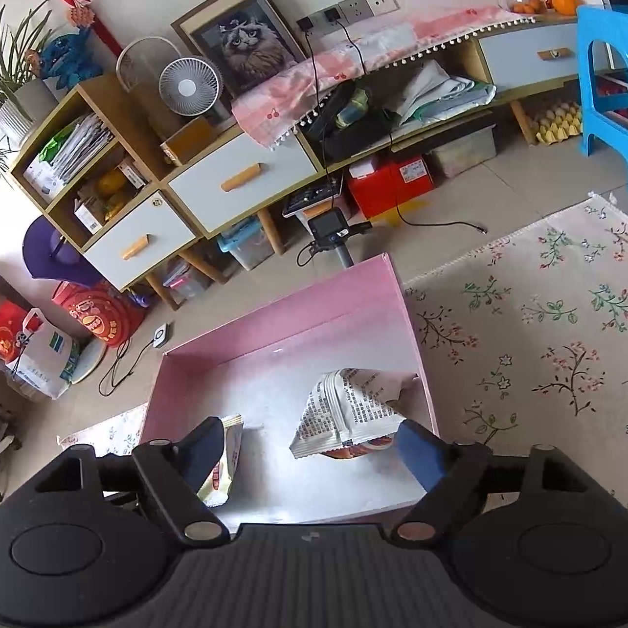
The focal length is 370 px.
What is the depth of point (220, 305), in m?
1.11
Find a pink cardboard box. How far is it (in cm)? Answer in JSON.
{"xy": [257, 366], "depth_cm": 34.1}
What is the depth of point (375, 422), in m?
0.19
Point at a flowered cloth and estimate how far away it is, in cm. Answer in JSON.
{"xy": [561, 335], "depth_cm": 21.1}
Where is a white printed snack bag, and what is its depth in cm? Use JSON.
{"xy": [349, 419], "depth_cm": 20.5}
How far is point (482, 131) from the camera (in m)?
0.83
